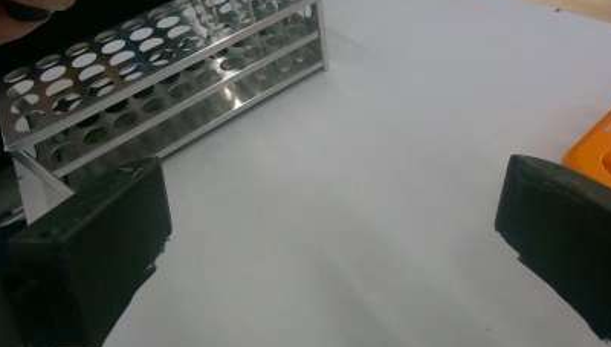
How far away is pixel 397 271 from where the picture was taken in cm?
19.2

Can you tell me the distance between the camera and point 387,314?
179 millimetres

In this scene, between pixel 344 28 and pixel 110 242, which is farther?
pixel 344 28

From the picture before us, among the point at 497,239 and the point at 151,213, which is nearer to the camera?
the point at 151,213

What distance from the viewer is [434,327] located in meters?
0.17

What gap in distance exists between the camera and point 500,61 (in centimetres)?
29.1

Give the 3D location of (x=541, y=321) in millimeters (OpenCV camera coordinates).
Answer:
(118, 74, 165)

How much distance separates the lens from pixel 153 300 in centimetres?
20.4

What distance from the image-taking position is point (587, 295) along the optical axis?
0.216 feet

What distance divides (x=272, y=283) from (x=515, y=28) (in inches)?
12.88

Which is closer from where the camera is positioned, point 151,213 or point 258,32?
point 151,213

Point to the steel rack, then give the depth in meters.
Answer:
(161, 71), 0.229 meters

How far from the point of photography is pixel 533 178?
0.232 feet

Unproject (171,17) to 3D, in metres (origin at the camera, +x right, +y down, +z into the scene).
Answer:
(-0.111, -0.129, 0.272)

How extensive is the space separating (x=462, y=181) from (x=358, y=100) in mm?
112

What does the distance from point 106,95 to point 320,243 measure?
0.560 feet

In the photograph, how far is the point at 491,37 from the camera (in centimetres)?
31.4

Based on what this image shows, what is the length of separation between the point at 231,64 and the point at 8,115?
0.15 m
